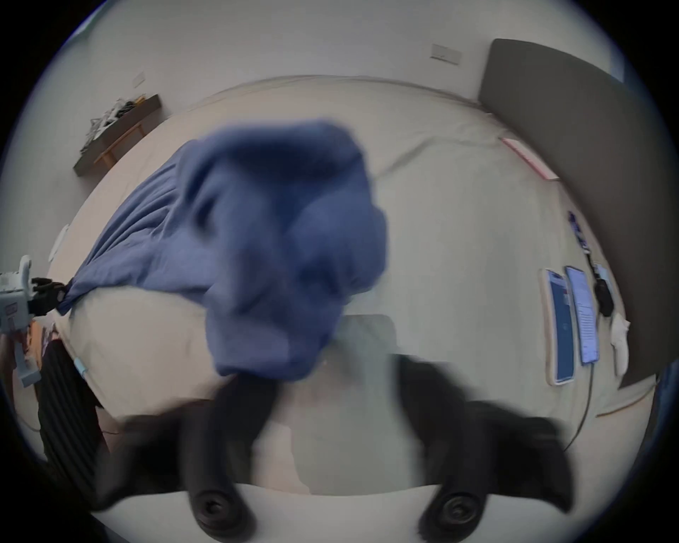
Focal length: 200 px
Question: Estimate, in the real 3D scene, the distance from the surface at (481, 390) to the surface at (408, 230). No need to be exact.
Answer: 176 mm

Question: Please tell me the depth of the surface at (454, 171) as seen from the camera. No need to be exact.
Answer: 271 mm

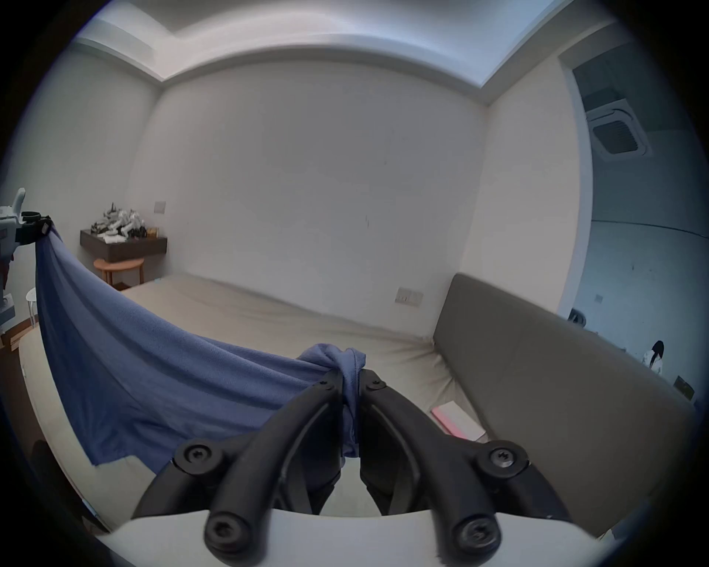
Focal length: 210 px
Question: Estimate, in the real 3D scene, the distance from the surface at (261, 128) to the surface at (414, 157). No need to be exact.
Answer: 1085 mm

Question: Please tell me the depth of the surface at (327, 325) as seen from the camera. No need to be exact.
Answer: 1231 mm

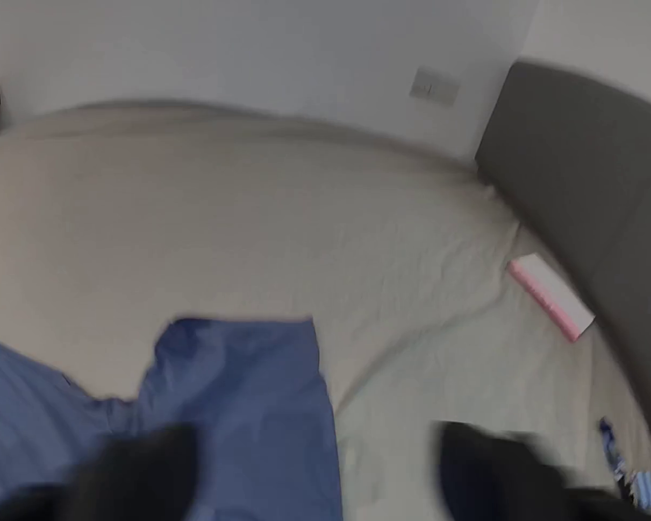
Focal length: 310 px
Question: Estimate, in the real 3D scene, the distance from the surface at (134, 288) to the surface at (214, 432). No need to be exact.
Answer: 214 mm

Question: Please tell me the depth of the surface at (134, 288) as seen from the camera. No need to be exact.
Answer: 334 mm

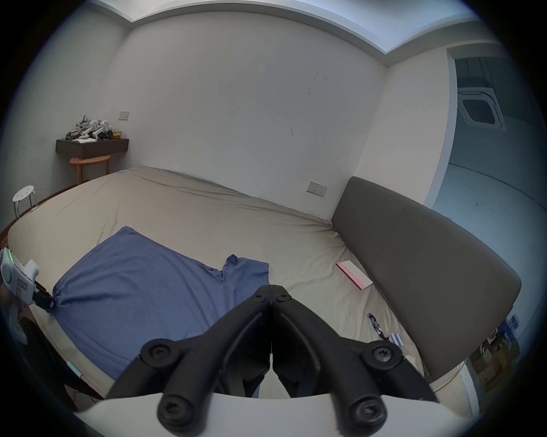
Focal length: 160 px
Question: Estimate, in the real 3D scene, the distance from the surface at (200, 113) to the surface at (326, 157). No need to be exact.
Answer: 1172 mm

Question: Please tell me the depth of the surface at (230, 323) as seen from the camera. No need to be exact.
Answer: 65 mm

